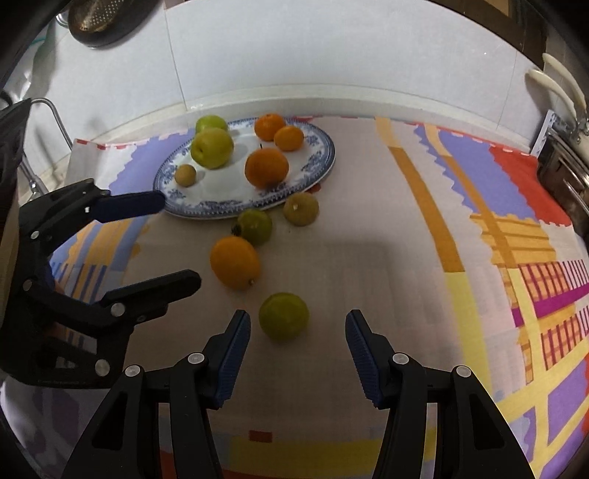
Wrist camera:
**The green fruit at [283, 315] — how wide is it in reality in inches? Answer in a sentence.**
Width-wise, the green fruit at [283, 315] comes in at 1.1 inches.

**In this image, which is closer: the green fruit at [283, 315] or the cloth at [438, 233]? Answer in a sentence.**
Of the green fruit at [283, 315] and the cloth at [438, 233], the lower depth value goes to the green fruit.

